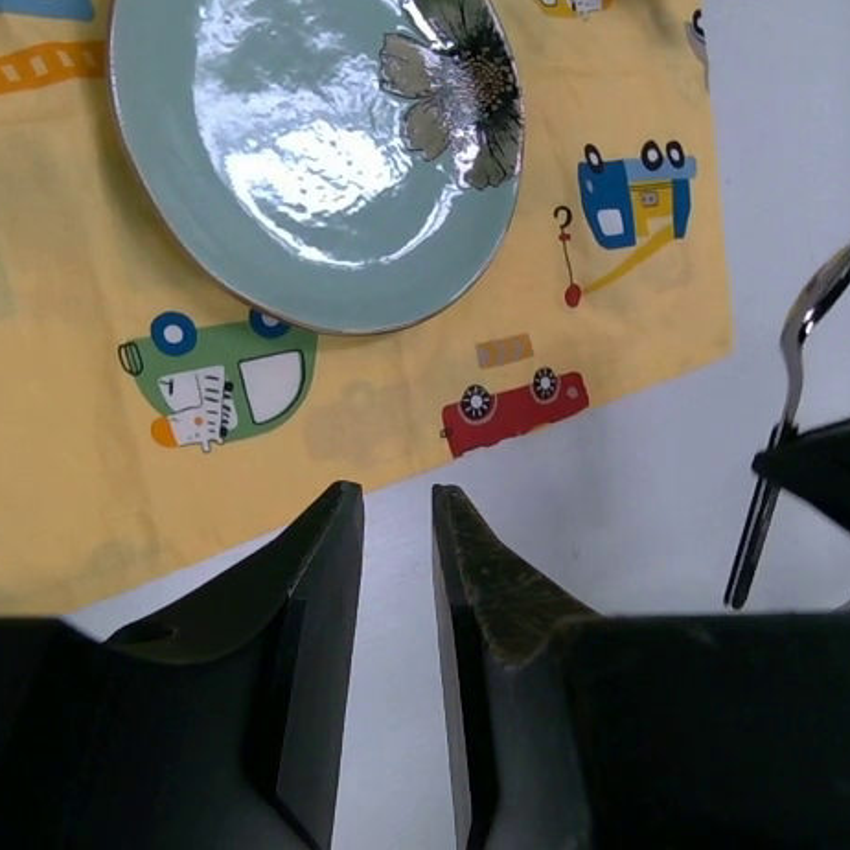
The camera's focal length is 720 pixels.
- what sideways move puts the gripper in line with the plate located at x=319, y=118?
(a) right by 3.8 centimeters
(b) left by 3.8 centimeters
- (b)
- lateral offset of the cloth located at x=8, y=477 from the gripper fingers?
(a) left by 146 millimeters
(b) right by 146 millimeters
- (a)
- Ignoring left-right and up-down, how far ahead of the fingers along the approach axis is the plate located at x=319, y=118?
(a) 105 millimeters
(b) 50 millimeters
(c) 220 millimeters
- (c)
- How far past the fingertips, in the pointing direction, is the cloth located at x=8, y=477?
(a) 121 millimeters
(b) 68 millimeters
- (b)
